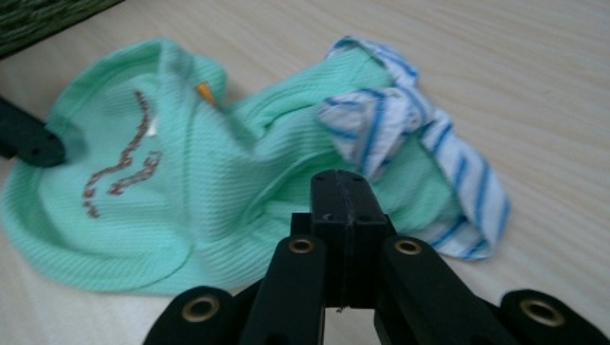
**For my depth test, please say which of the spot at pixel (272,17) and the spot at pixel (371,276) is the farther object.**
the spot at pixel (272,17)

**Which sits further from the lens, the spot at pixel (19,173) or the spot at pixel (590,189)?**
the spot at pixel (19,173)

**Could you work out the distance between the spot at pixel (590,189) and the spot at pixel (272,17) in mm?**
239 millimetres

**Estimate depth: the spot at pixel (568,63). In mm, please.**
199 millimetres

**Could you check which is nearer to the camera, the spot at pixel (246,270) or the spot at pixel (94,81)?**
the spot at pixel (246,270)

